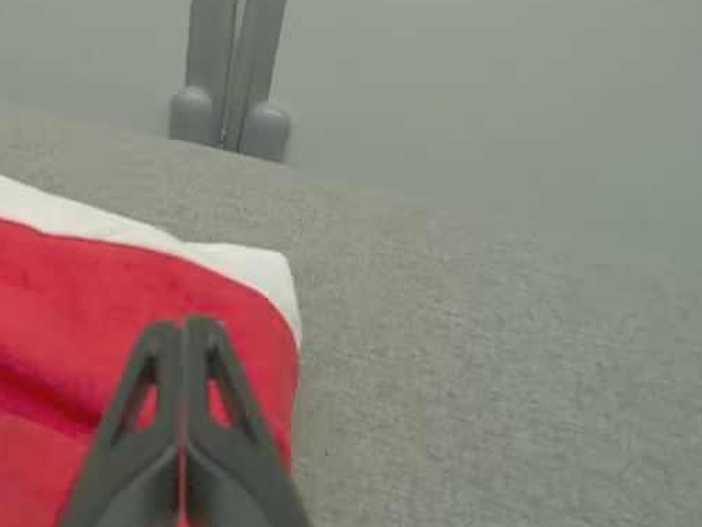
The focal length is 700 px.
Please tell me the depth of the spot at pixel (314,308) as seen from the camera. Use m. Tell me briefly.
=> The depth of the spot at pixel (314,308) is 0.253 m.
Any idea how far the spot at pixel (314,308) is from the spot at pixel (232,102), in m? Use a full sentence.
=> The estimated distance from the spot at pixel (232,102) to the spot at pixel (314,308) is 0.411 m.
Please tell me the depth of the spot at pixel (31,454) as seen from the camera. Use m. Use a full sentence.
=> The scene depth at the spot at pixel (31,454) is 0.131 m.
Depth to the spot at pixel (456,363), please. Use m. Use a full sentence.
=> Looking through the camera, the spot at pixel (456,363) is about 0.251 m away.
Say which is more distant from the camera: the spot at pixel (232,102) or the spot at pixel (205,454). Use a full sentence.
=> Of the spot at pixel (232,102) and the spot at pixel (205,454), the one farther from the camera is the spot at pixel (232,102).
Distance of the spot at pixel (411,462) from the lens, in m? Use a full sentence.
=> The estimated depth of the spot at pixel (411,462) from the camera is 0.213 m.
